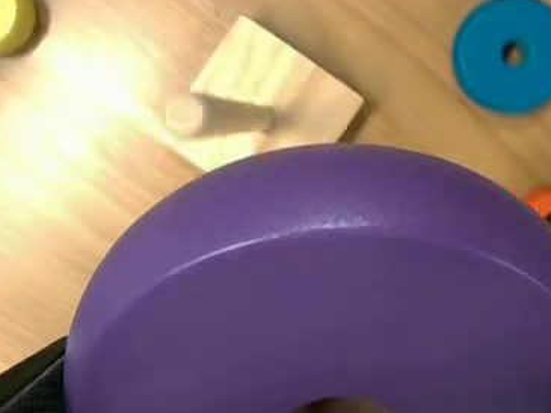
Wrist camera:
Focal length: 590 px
Looking at pixel <5, 24> and the peg seen at <219, 116>, the camera sits closer to the peg seen at <219, 116>.
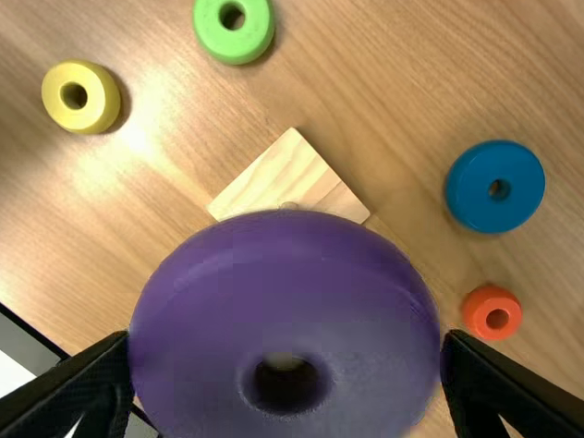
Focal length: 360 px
Looking at pixel <305, 375> and pixel <62, 155>, the camera sits closer to pixel <305, 375>.
